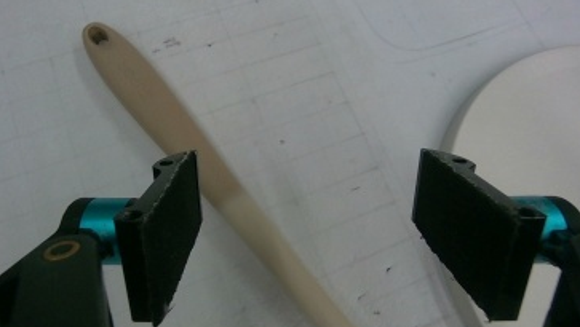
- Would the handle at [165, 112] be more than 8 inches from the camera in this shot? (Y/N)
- N
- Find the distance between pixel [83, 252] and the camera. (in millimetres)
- around 60 millimetres
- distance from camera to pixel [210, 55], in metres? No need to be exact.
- around 0.19 metres
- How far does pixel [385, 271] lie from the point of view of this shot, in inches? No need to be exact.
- around 7 inches
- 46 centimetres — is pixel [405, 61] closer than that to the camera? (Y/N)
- Y
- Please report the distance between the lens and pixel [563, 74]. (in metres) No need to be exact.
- around 0.20 metres
